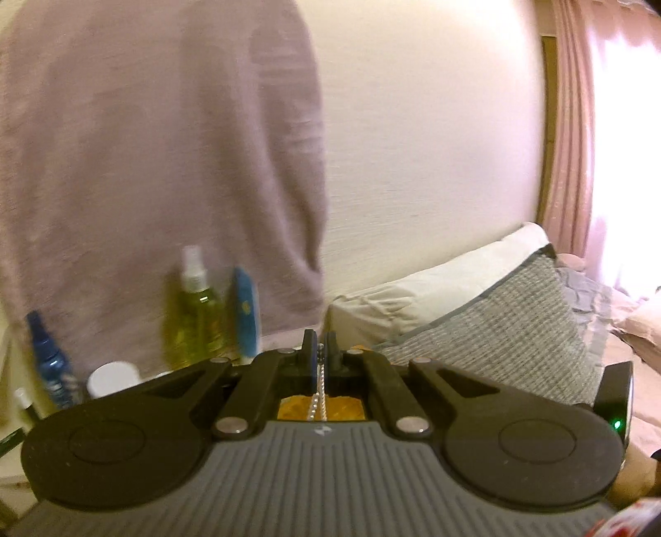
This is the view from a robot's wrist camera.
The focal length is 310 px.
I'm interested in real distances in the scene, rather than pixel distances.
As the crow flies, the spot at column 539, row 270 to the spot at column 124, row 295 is 23.2 in.
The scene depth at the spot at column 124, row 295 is 10.5 in.
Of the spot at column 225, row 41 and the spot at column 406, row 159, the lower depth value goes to the spot at column 225, row 41.
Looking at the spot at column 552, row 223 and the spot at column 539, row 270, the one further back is the spot at column 552, row 223.
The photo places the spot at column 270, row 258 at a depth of 14.8 in.
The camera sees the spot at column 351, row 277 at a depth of 22.3 in.
